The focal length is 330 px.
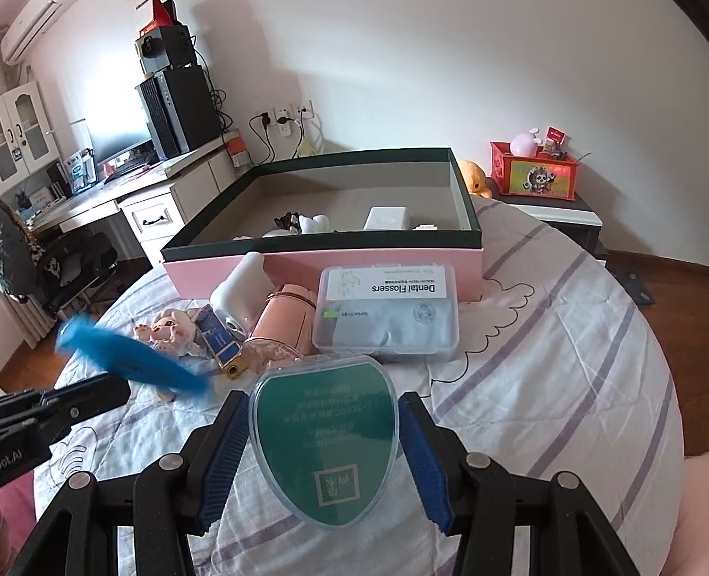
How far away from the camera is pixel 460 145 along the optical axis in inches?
48.43

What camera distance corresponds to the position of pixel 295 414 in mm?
105

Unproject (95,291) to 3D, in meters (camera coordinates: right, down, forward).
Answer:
(-1.566, -0.016, 1.540)

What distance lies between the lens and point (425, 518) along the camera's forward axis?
12.5 cm

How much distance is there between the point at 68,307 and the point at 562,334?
6.954ft

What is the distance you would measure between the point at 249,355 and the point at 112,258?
1819mm

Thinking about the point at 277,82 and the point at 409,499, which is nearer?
the point at 409,499

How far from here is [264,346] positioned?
7.45 inches

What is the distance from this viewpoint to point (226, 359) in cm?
21.0

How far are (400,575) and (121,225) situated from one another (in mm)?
2406

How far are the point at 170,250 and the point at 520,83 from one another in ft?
4.521

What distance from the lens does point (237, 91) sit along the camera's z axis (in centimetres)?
120.7

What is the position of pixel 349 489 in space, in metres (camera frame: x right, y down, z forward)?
(0.000, 0.071, 0.100)

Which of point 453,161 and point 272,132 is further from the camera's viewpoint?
point 272,132

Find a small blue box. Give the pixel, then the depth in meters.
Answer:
[222, 339], 0.225 meters

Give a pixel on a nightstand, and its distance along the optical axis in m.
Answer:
[551, 209], 1.004 m

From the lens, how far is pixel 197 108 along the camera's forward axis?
1084mm

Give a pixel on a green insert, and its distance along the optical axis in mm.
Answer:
(328, 437), 104 mm

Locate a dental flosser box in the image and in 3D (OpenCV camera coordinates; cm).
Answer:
(386, 315), at (2.0, 1.6, 19.7)

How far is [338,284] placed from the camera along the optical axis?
0.212 meters

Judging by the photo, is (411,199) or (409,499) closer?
(409,499)
